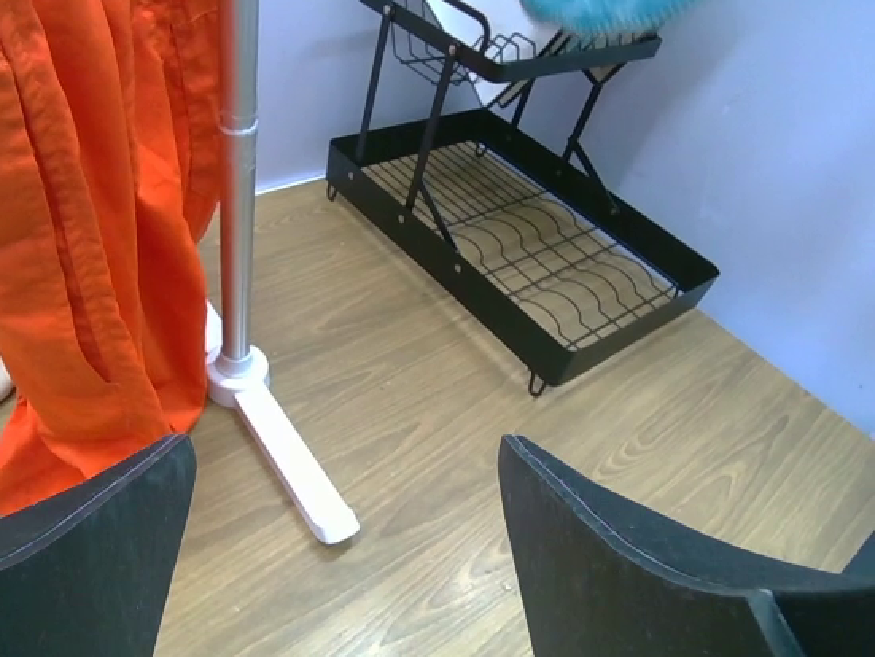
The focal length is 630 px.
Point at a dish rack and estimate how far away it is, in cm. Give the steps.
Pixel: (565, 272)
Opposite edges: (328, 160), (650, 221)
Apparent size = sqrt((650 - 328)^2 + (221 - 160)^2) = 328 px
Real size ≈ 40.0 cm
Distance from the camera = focal length * real size / apparent size = 630 * 40.0 / 328 = 76.8 cm
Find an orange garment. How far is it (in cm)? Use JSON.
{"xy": [73, 89], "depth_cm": 22.0}
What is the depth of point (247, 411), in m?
0.529
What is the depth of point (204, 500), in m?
0.491
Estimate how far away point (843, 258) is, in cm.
66.5
